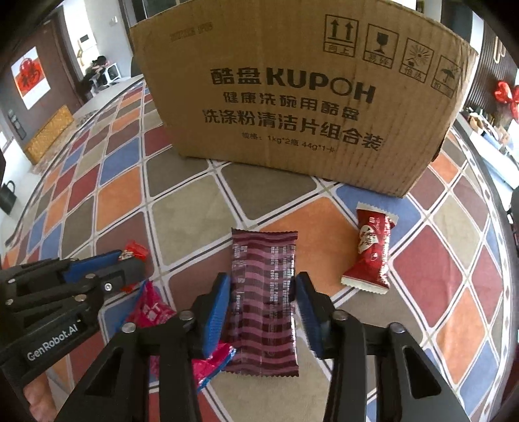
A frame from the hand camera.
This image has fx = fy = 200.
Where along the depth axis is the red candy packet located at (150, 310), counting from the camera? Approx. 10.6 centimeters
